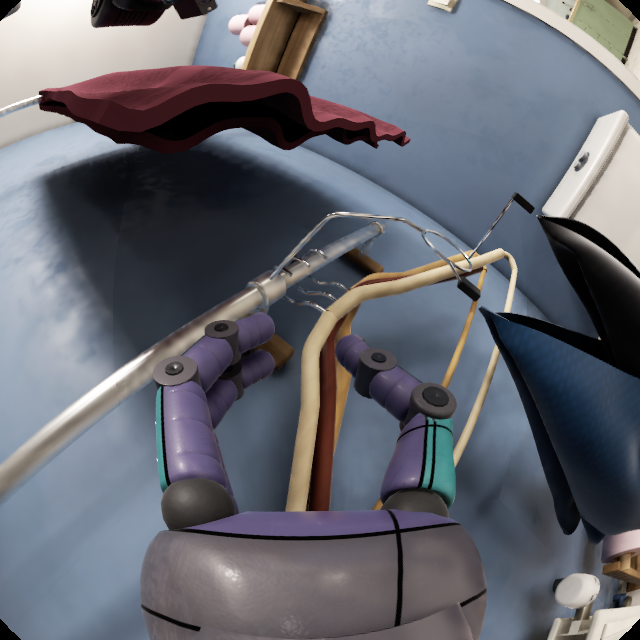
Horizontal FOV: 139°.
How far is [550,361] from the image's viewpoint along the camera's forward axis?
113 millimetres

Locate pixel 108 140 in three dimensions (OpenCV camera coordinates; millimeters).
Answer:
(-605, -513, 454)

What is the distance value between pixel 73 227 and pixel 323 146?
807mm

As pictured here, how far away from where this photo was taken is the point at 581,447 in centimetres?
9.0

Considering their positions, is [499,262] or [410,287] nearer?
[410,287]

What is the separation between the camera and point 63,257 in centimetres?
20.3

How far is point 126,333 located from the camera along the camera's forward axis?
7.51 inches

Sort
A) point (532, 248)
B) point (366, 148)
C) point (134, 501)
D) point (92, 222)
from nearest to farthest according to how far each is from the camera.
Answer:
1. point (134, 501)
2. point (92, 222)
3. point (532, 248)
4. point (366, 148)

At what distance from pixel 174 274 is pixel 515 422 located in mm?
482

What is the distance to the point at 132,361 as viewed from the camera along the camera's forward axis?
0.368 feet

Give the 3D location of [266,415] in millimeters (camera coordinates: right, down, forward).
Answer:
(-42, 75, 196)

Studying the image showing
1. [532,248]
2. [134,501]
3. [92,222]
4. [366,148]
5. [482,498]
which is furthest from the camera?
[366,148]

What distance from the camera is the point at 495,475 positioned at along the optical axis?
220mm

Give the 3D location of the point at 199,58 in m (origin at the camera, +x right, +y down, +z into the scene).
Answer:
(-0.595, -1.291, 0.740)

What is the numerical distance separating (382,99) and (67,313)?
906mm

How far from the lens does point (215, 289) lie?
0.854 feet

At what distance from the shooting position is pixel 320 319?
184 mm

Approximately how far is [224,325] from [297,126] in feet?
0.914

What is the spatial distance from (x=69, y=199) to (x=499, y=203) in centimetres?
100.6

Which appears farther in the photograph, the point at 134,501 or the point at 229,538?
the point at 134,501

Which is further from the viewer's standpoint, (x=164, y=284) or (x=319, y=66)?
(x=319, y=66)

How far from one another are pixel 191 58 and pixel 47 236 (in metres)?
1.347

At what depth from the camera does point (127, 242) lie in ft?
0.839
